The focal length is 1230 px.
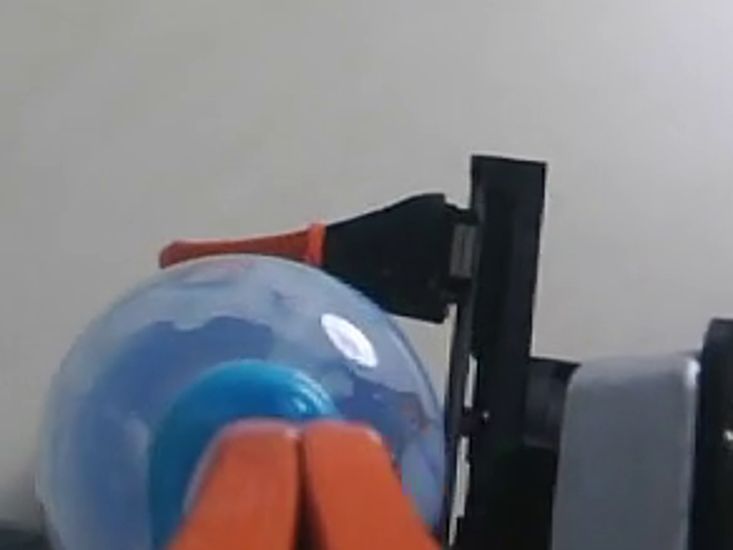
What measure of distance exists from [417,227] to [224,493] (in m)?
0.202

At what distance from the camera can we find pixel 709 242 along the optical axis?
51.3 centimetres

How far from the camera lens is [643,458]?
0.221m

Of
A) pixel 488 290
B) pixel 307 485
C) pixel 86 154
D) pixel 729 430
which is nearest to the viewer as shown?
pixel 307 485

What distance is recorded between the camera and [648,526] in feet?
0.713

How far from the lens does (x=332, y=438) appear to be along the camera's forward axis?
4.49 inches

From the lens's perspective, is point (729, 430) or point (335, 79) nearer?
point (729, 430)

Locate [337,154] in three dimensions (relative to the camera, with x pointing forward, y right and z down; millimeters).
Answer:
(493, -12, -48)

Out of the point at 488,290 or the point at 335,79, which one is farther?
the point at 335,79

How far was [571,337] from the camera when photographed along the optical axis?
0.480 meters

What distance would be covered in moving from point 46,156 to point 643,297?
23.9cm

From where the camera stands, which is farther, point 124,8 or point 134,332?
point 124,8

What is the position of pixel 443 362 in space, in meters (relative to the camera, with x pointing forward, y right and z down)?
(0.463, 0.028, 0.032)

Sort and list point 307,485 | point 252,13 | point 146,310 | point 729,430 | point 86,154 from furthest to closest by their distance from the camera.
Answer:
point 252,13
point 86,154
point 146,310
point 729,430
point 307,485

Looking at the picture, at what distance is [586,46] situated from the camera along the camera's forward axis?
1.782 ft

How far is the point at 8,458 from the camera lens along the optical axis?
16.36 inches

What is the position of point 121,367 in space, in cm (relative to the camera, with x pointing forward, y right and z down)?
(24.1, -4.8, 1.8)

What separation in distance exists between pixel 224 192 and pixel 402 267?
189mm

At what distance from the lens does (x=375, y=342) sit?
253mm

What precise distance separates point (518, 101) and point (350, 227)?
238 mm

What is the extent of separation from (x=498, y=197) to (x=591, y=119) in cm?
24.3

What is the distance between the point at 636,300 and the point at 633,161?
6.4 cm

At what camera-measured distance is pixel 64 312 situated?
0.441m
